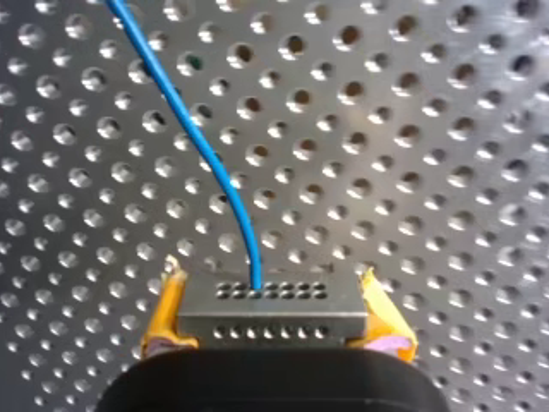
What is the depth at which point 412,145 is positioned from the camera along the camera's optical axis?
20.8cm

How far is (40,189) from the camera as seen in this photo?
0.764 feet

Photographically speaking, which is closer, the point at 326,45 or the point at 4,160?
the point at 326,45

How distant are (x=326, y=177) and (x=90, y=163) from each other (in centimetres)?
10.2

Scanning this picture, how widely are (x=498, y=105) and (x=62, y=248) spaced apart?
0.655 ft

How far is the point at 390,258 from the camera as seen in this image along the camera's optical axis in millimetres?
231

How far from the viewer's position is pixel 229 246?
238mm

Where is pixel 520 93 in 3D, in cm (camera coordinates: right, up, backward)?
(9.1, 4.1, -19.5)

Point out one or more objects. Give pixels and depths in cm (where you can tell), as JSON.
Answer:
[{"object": "grey connector", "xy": [271, 309], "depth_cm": 11.1}, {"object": "blue cable", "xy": [191, 129]}]

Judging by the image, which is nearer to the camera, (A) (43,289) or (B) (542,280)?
(B) (542,280)

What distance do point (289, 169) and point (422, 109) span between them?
0.06 meters

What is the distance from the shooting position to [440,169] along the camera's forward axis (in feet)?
0.69

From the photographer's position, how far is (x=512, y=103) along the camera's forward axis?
0.20 metres

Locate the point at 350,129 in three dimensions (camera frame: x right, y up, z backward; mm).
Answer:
(30, 30, -207)

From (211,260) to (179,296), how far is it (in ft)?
0.39

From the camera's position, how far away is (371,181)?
0.707 ft

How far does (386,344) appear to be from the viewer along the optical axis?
112 mm

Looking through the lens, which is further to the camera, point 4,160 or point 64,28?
point 4,160
